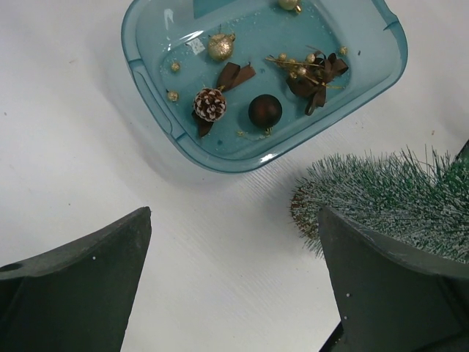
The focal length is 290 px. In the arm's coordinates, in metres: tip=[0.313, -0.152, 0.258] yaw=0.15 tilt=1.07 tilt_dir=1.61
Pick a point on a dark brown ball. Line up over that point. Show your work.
Dark brown ball: at (266, 106)
Where the gripper would land: (199, 223)
Gap right in the picture ~ 0.083 m
Gap up in the picture ~ 0.155 m
Picture right, in the arm's axes = (cos(yaw), sin(yaw)) = (cos(0.15), sin(0.15)) = (0.989, 0.149)
Picture up, in the arm's axes = (-sin(yaw), cos(yaw)) = (-0.149, 0.989)
Move = gap right * picture right + gap up * picture up = 0.083 * (0.989, 0.149) + 0.155 * (-0.149, 0.989) = (0.059, 0.166) m
New position = tip + move = (0.313, -0.152) + (0.059, 0.166) = (0.372, 0.014) m
Distance to move = sqrt(0.059**2 + 0.166**2) = 0.176 m
Already lined up (within 0.02 m)? 0.176 >= 0.02, so no
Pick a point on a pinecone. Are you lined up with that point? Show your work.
Pinecone: at (209, 102)
Where the gripper would land: (199, 223)
Gap right in the picture ~ 0.007 m
Gap up in the picture ~ 0.157 m
Picture right, in the arm's axes = (cos(yaw), sin(yaw)) = (cos(0.15), sin(0.15)) = (0.989, 0.149)
Picture up, in the arm's axes = (-sin(yaw), cos(yaw)) = (-0.149, 0.989)
Move = gap right * picture right + gap up * picture up = 0.007 * (0.989, 0.149) + 0.157 * (-0.149, 0.989) = (-0.016, 0.156) m
New position = tip + move = (0.313, -0.152) + (-0.016, 0.156) = (0.297, 0.004) m
Distance to move = sqrt((-0.016)**2 + 0.156**2) = 0.157 m
Lined up (within 0.02 m)? 0.157 >= 0.02, so no
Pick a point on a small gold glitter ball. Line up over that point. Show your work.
Small gold glitter ball: at (220, 43)
Where the gripper would land: (199, 223)
Gap right in the picture ~ 0.022 m
Gap up in the picture ~ 0.253 m
Picture right, in the arm's axes = (cos(yaw), sin(yaw)) = (cos(0.15), sin(0.15)) = (0.989, 0.149)
Picture up, in the arm's axes = (-sin(yaw), cos(yaw)) = (-0.149, 0.989)
Move = gap right * picture right + gap up * picture up = 0.022 * (0.989, 0.149) + 0.253 * (-0.149, 0.989) = (-0.016, 0.253) m
New position = tip + move = (0.313, -0.152) + (-0.016, 0.253) = (0.297, 0.101) m
Distance to move = sqrt((-0.016)**2 + 0.253**2) = 0.254 m
Already lined up (within 0.02 m)? 0.254 >= 0.02, so no
